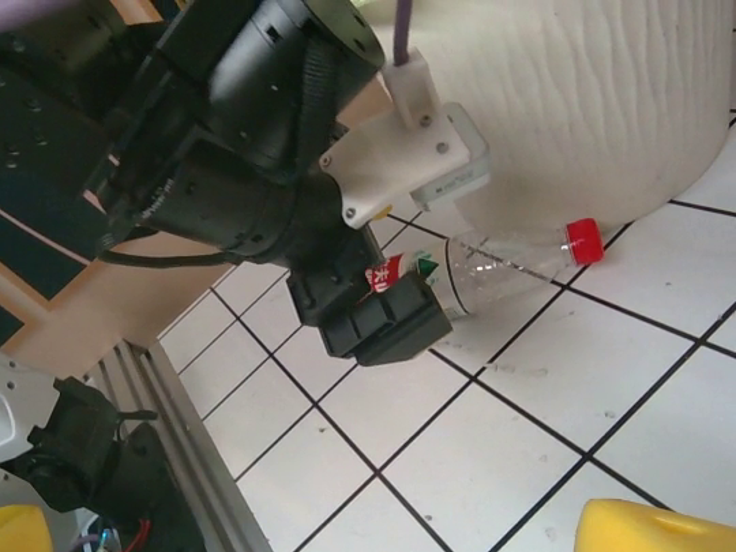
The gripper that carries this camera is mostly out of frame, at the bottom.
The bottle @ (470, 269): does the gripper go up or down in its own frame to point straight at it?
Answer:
Down.
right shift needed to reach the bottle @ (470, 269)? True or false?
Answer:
True.
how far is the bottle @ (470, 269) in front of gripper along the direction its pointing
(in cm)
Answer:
Approx. 32.3 cm.
